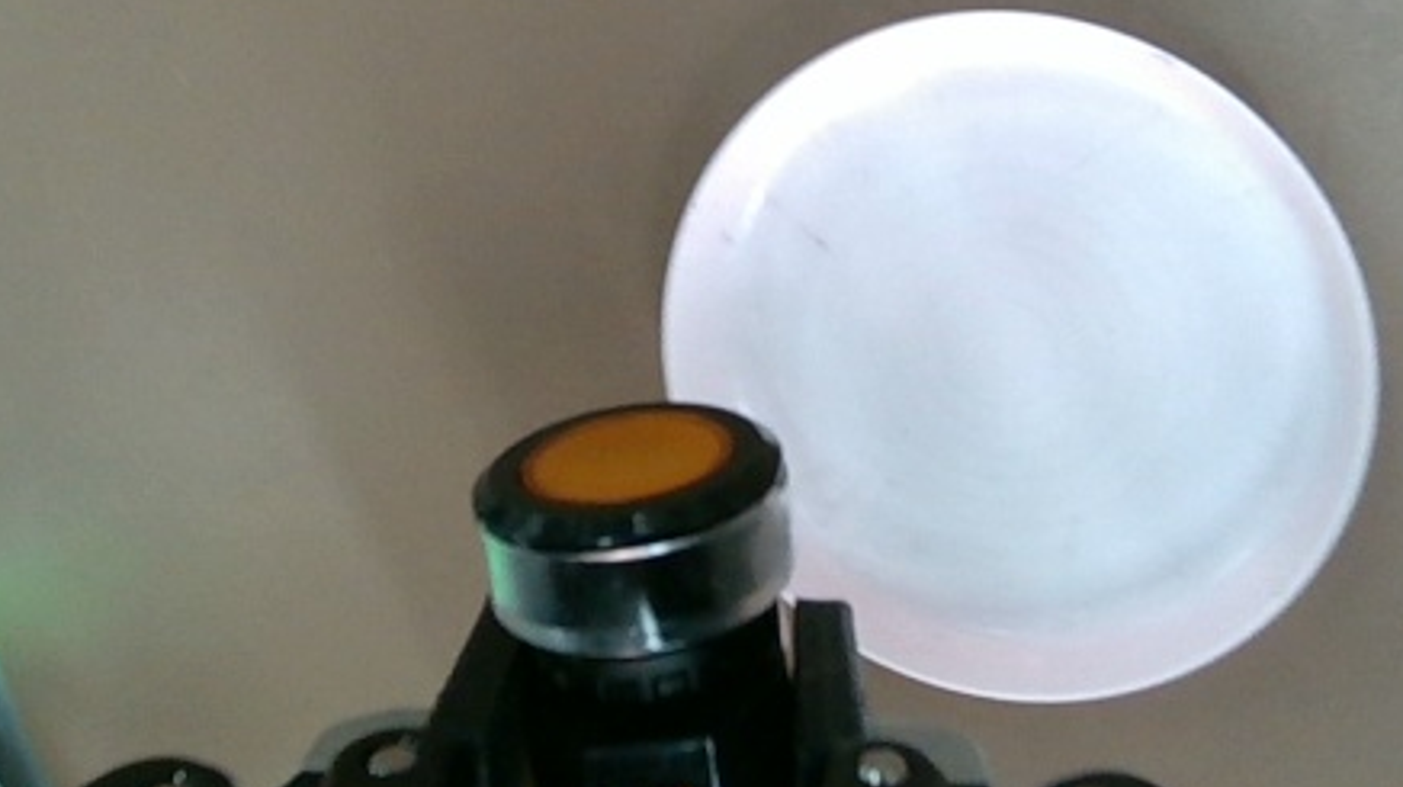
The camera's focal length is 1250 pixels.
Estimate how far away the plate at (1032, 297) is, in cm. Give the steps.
Actual size ~ 18.3 cm
Opposite edges: (843, 45), (1220, 654)
Apparent size = sqrt((1220 - 843)**2 + (654 - 45)**2) = 716 px
Distance from the camera = focal length * actual size / apparent size = 1250 * 18.3 / 716 = 31.9 cm
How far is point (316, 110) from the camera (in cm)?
41.3
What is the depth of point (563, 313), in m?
0.39
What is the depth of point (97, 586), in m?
0.49
